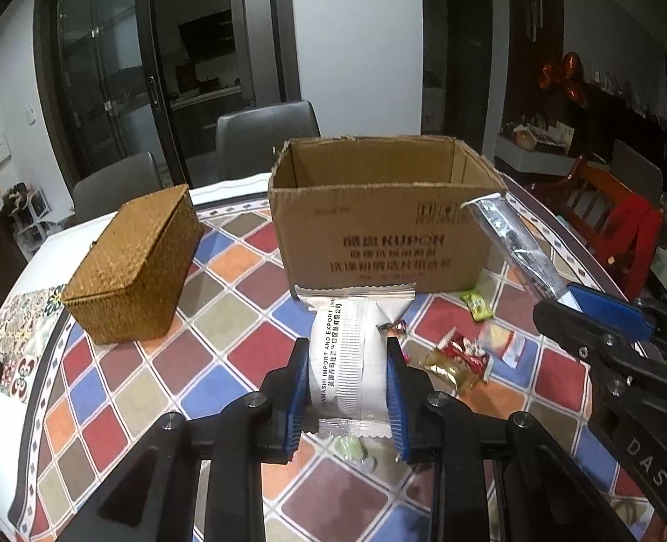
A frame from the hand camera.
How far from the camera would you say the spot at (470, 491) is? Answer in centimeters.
4 cm
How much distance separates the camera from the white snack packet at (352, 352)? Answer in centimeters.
10 cm
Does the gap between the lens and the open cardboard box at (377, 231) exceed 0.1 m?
yep
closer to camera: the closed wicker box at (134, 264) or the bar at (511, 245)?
the bar
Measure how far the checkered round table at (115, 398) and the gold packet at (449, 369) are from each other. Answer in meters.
0.39 m
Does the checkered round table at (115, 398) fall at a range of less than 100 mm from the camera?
nope
